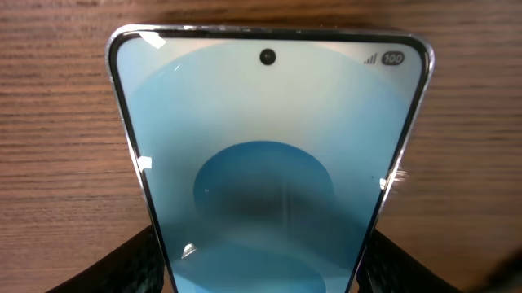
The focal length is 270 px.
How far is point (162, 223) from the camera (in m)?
0.085
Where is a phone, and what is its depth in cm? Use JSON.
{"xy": [269, 111], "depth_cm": 6.7}
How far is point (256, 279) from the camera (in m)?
0.097
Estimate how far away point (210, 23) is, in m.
0.063
